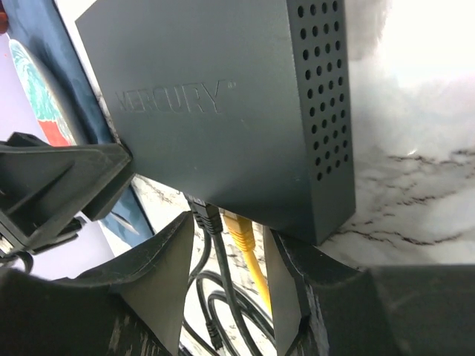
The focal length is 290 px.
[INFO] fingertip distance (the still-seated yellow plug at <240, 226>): 8 millimetres
